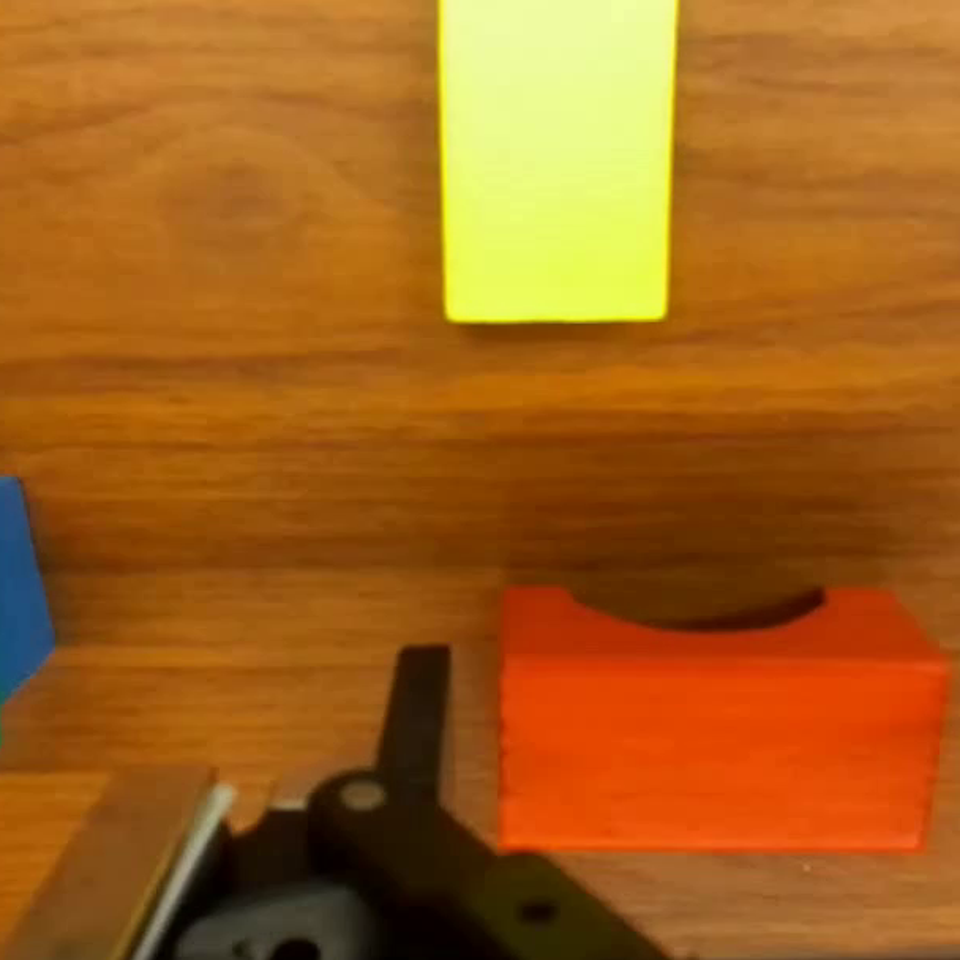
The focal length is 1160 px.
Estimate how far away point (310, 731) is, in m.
0.200
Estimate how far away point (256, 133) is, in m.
0.167
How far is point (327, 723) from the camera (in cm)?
20.0
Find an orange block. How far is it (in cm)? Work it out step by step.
Position in the image: (693, 741)
Endpoints: (501, 719), (941, 719)
Span in pixels = 941 - 501 = 440 px
Actual span ≈ 6.0 cm
Depth = focal length * actual span / span in pixels = 1160 * 6.0 / 440 = 15.8 cm
